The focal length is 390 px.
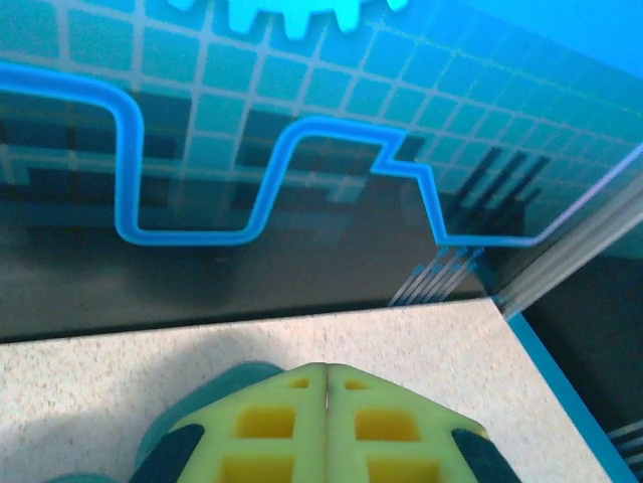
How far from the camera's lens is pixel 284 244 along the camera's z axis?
420mm

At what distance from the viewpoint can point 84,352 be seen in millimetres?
405

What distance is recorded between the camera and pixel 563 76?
36.3 cm

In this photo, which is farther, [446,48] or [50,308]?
[50,308]

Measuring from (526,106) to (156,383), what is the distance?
0.471 metres

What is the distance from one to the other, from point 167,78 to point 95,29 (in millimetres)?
45

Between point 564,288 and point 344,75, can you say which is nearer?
point 344,75

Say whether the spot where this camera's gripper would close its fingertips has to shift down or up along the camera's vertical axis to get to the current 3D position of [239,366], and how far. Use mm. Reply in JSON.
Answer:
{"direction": "down", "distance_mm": 91}

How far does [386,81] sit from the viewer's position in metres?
0.306

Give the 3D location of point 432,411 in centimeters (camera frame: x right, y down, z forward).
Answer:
(1.9, 3.0, 6.8)

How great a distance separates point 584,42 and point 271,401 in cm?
41.2

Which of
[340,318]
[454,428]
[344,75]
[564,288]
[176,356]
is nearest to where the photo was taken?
[454,428]

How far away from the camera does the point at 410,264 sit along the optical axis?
545mm

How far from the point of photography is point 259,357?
18.73 inches

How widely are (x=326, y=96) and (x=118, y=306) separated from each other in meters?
0.301

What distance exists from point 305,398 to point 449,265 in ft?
1.805

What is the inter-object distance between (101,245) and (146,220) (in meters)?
0.046

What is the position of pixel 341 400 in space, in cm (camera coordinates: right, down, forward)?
(0.4, 2.9, 7.1)

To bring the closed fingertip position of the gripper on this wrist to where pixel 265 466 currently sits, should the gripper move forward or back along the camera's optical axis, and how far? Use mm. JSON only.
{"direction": "back", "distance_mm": 34}

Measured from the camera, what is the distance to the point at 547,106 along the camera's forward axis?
1.266ft

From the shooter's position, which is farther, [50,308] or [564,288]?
[564,288]

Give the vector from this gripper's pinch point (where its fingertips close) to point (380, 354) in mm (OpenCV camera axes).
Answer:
(81, 124, 453)

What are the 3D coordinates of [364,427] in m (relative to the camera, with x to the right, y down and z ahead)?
(0.008, 0.034, 0.072)

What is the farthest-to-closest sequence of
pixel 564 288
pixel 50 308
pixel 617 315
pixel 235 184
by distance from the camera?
1. pixel 564 288
2. pixel 617 315
3. pixel 50 308
4. pixel 235 184

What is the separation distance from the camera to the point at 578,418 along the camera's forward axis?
617 mm

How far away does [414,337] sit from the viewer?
59.0 cm

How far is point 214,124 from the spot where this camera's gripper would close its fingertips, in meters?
0.241
